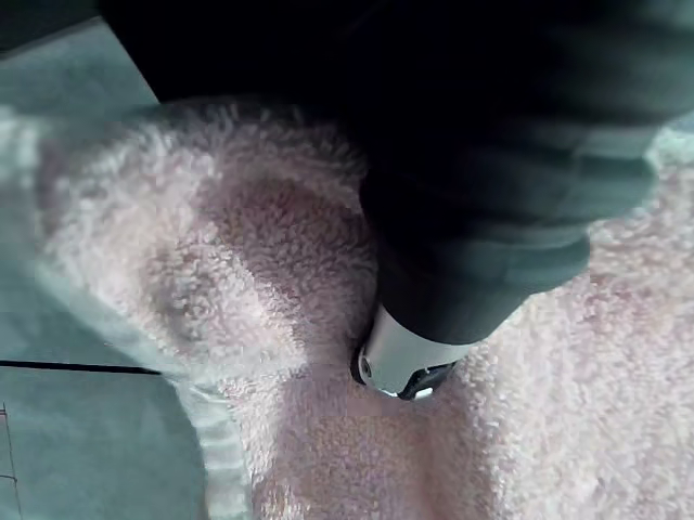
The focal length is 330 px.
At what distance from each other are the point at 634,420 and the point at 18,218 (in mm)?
179

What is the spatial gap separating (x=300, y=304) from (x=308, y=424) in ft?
0.162

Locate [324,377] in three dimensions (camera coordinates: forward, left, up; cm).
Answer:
(10.8, 1.0, -3.5)

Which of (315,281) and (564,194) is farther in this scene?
(315,281)

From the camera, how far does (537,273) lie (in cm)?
7.0

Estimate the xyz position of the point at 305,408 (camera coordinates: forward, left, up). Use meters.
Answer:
(0.111, 0.017, -0.047)

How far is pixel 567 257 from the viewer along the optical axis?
2.81 inches

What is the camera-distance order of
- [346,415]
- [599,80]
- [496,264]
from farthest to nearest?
[346,415], [496,264], [599,80]

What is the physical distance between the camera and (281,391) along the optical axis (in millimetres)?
110

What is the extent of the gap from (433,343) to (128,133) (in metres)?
0.094

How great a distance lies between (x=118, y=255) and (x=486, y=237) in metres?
0.097

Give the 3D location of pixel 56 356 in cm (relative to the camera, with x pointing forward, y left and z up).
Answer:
(21.8, 20.1, -5.7)

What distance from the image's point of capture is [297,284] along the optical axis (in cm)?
8.5

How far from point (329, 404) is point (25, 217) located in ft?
0.343

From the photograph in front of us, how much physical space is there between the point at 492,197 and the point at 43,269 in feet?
0.407

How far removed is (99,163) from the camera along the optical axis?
0.282 ft

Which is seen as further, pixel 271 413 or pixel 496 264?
pixel 271 413

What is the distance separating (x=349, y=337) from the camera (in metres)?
0.097

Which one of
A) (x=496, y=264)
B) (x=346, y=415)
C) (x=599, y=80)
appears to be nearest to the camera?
(x=599, y=80)

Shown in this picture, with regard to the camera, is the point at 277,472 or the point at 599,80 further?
the point at 277,472

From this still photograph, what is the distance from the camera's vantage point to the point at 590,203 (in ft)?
0.199

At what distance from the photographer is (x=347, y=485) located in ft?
0.368

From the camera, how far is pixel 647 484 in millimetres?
88
